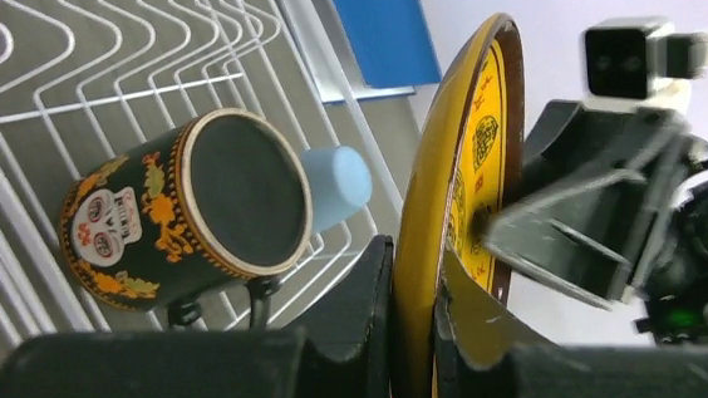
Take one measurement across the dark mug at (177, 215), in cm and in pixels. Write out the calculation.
Actual size ≈ 14.7 cm
Edges: (62, 212), (312, 220)
Size in the image = sqrt((312 - 62)^2 + (220 - 212)^2) = 250 px
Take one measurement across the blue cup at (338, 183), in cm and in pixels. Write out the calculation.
Actual size ≈ 6.0 cm
Edges: (332, 147), (345, 220)
Size in the image = sqrt((345 - 332)^2 + (220 - 147)^2) = 74 px
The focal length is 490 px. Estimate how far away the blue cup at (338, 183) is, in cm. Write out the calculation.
Depth = focal length * actual size / size in the image = 490 * 6.0 / 74 = 39.7 cm
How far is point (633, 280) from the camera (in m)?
0.24
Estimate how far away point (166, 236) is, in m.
0.25
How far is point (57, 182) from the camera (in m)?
0.32
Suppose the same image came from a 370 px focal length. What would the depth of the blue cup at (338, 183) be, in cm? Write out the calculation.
Depth = focal length * actual size / size in the image = 370 * 6.0 / 74 = 30.0 cm
